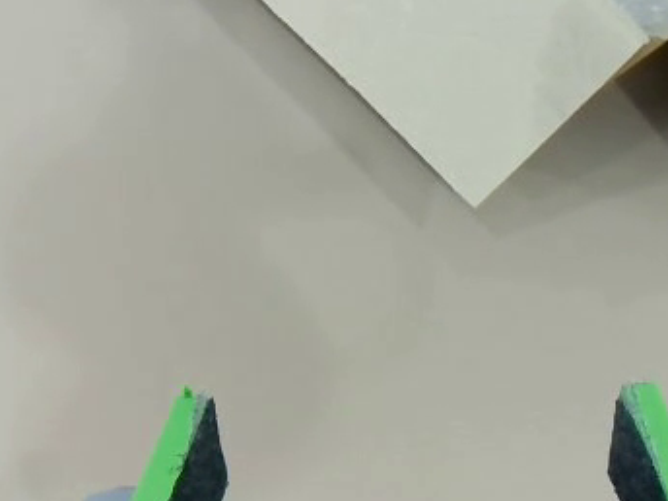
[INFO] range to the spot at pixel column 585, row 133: 0.399 meters
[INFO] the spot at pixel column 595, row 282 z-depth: 0.396 meters
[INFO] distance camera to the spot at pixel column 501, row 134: 0.349 meters
